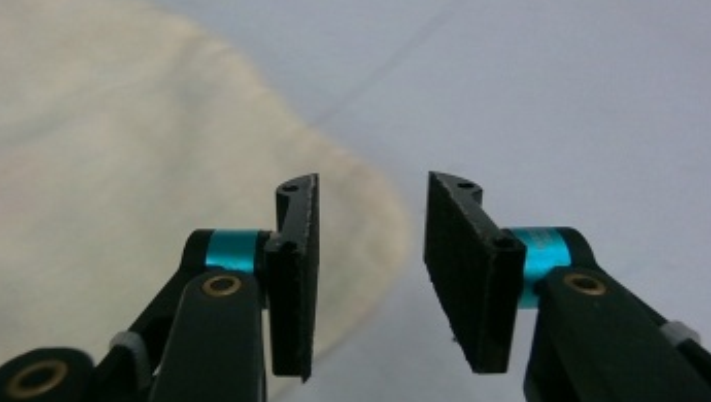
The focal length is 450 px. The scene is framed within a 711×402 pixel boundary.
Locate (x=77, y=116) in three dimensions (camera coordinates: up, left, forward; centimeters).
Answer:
(3.7, 12.3, 18.9)

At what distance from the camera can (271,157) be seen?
184 millimetres

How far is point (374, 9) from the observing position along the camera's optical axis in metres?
0.220

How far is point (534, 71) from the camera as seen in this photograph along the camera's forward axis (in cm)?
20.8

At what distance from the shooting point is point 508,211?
17.8 centimetres

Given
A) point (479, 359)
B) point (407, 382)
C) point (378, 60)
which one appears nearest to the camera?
point (479, 359)

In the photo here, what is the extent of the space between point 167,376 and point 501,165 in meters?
0.162

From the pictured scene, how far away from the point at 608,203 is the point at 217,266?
0.531 ft

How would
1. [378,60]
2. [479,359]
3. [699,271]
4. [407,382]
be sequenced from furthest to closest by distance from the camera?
1. [378,60]
2. [699,271]
3. [407,382]
4. [479,359]

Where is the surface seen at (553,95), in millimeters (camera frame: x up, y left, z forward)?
(47, -87, 202)

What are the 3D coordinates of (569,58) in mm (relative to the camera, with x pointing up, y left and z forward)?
(66, -99, 211)

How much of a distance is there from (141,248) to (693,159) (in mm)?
224

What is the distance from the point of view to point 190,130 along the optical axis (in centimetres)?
18.8

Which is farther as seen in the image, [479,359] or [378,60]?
[378,60]

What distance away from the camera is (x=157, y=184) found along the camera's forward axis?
6.96 inches

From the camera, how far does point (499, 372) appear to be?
8.1cm

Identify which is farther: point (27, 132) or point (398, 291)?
point (27, 132)

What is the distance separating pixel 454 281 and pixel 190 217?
118 millimetres

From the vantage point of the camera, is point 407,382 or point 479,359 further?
point 407,382

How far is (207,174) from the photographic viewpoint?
0.180m

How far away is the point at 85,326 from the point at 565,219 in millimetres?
182

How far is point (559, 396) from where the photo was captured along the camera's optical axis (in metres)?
0.066

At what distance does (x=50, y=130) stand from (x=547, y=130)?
8.42 inches
